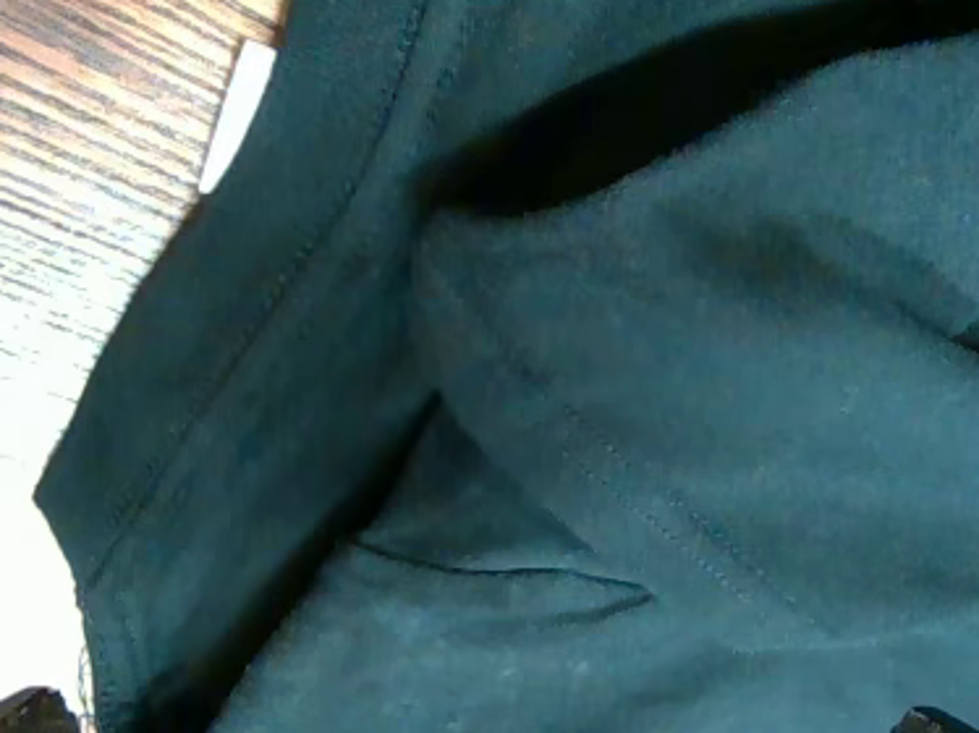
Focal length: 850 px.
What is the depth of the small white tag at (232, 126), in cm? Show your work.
Real size: about 2.5 cm
Edge pixels: (211, 192), (259, 45)
Size in pixels = sqrt((259 - 211)^2 + (192 - 45)^2) = 155 px
Depth = focal length * real size / size in pixels = 850 * 2.5 / 155 = 13.7 cm
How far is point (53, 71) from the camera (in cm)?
13.1
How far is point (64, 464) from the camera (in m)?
0.168
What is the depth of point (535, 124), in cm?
14.1
